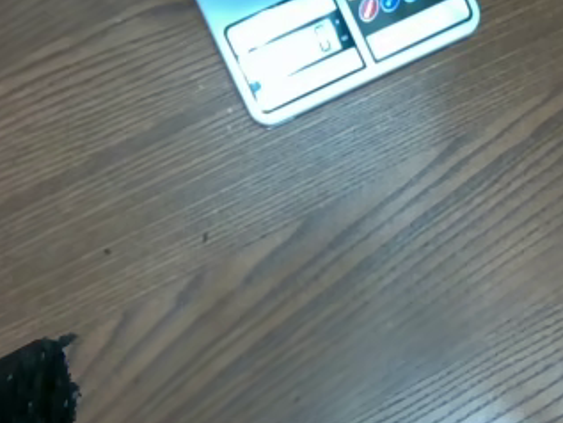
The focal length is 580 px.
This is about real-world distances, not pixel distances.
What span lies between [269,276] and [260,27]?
0.147 meters

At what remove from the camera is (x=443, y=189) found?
347 millimetres

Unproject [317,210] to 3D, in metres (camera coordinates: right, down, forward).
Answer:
(0.022, -0.001, 0.352)

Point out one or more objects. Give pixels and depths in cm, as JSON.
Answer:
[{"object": "scale", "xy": [338, 27], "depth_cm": 33.2}]

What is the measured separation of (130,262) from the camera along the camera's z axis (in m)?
0.359

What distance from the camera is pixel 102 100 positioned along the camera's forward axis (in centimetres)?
36.0

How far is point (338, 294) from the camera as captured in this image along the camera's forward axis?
1.153 feet

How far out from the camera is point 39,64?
1.187 feet

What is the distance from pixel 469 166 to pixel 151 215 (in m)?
0.195

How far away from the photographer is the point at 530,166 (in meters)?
0.343

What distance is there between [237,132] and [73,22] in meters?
0.120

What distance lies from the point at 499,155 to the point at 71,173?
0.854ft

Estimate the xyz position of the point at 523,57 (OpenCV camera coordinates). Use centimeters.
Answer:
(15.2, -9.7, 34.3)

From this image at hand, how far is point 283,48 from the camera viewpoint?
0.334 m

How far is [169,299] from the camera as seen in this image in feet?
1.174
